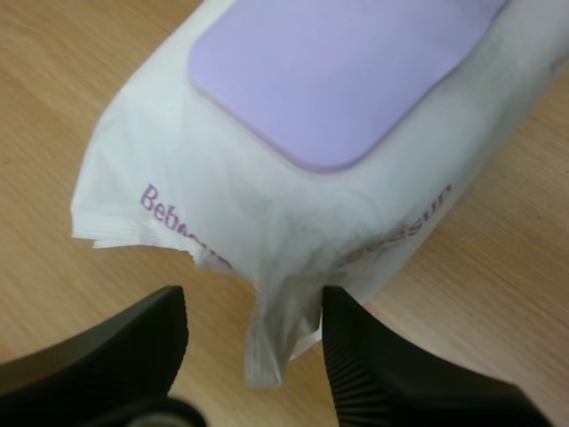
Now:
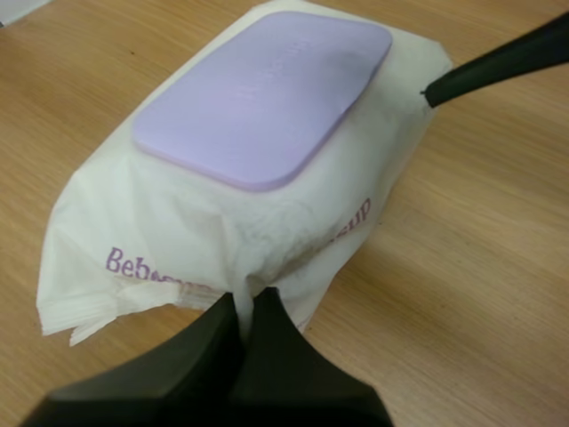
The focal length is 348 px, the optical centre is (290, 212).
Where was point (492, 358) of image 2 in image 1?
out of view
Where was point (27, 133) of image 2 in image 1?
[103, 15]
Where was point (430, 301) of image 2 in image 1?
[525, 210]
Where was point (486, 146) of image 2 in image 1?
out of view
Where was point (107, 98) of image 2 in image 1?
out of view
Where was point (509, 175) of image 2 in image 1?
out of view
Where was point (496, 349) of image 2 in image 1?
out of view
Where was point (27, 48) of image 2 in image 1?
out of view
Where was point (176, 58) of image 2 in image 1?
out of view
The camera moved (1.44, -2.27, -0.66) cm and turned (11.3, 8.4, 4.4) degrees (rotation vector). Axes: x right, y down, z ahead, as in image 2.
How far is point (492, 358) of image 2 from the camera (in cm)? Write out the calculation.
In image 1: out of view, so can't triangulate
Depth by eye ≈ 17.4 cm
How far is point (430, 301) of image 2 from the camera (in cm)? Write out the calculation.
In image 1: (525, 210)
Lens distortion: small
Corrected for the turn = (525, 210) rotated by (-11.3, -8.4, -4.4) degrees = (461, 262)
Shift in y = 262 - 301 = -39 px
Pixels from centre = 262 - 212 = 50 px
Depth = (focal length · move down - pixels from centre · move ahead) / shift = (348 · (-2.27) - 50 · (-0.66)) / (-39) = (-789.96 - (-33)) / (-39) = -756.96 / (-39) = 19.4 cm
